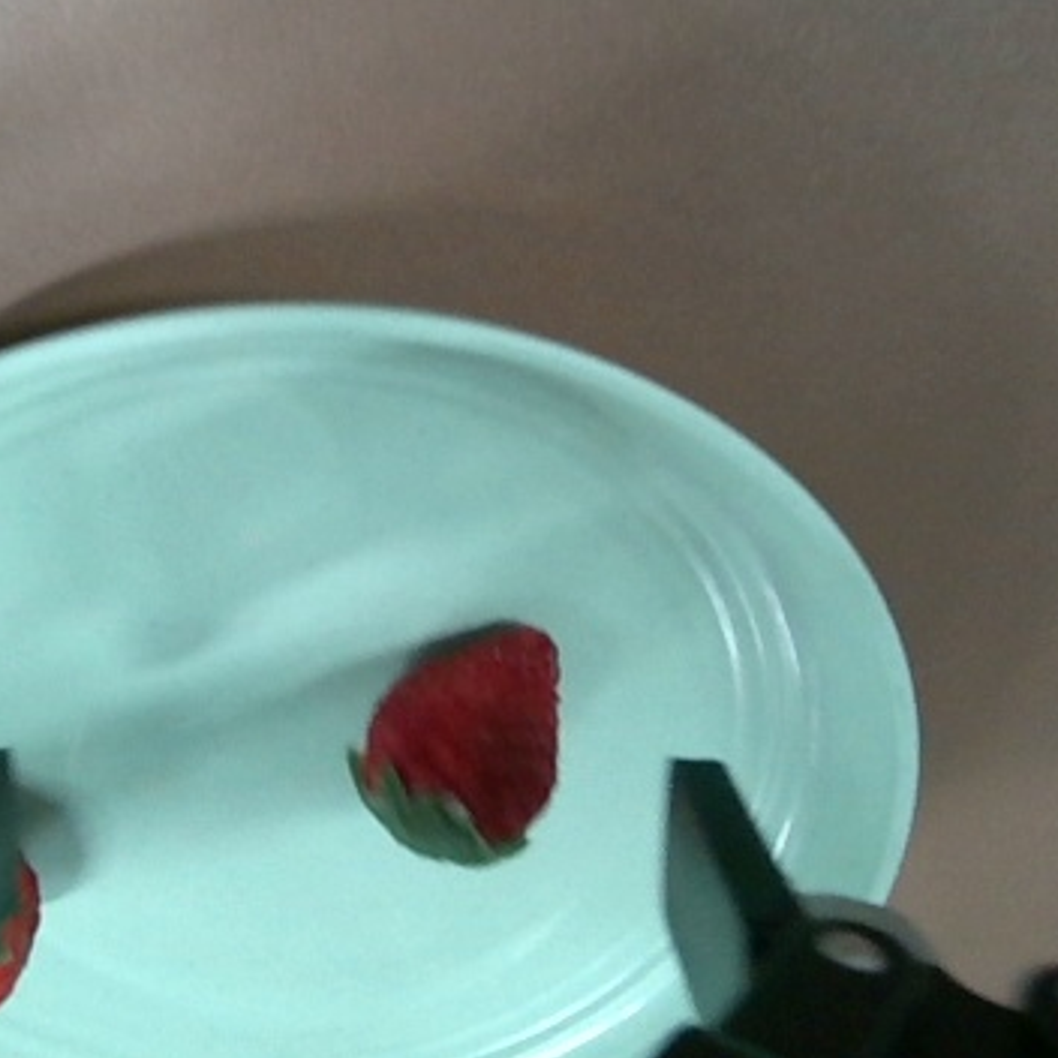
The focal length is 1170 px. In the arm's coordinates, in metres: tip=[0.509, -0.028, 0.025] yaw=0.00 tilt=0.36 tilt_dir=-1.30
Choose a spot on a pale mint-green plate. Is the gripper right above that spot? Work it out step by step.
Pale mint-green plate: pixel (142, 551)
Going straight down, the gripper lands at: (334, 705)
Offset right in the picture ≈ -0.027 m
Offset up in the picture ≈ 0.033 m
Picture right, in the arm's axes = (cos(yaw), sin(yaw)) = (cos(0.00), sin(0.00)) = (1.000, 0.000)
Picture up, in the arm's axes = (-sin(yaw), cos(yaw)) = (0.000, 1.000)
Move = offset right × picture right + offset up × picture up = -0.027 × (1.000, 0.000) + 0.033 × (0.000, 1.000) = (-0.027, 0.033) m
Target = tip + move = (0.509, -0.028) + (-0.027, 0.033) = (0.482, 0.005) m
Length of the move = √((-0.027)² + 0.033²) = 0.043 m
Lined up (within 0.02 m)? 0.043 ≥ 0.02, so no
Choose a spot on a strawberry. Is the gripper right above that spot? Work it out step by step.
Strawberry: pixel (455, 770)
Going straight down, the gripper lands at: (334, 705)
Offset right in the picture ≈ 0.019 m
Offset up in the picture ≈ -0.005 m
Picture right, in the arm's axes = (cos(yaw), sin(yaw)) = (cos(0.00), sin(0.00)) = (1.000, 0.000)
Picture up, in the arm's axes = (-sin(yaw), cos(yaw)) = (0.000, 1.000)
Move = offset right × picture right + offset up × picture up = 0.019 × (1.000, 0.000) + (-0.005) × (0.000, 1.000) = (0.019, -0.005) m
Target = tip + move = (0.509, -0.028) + (0.019, -0.005) = (0.528, -0.033) m
Length of the move = √(0.019² + (-0.005)²) = 0.01965 m
Lined up (within 0.02 m)? 0.01965 < 0.02, so yes
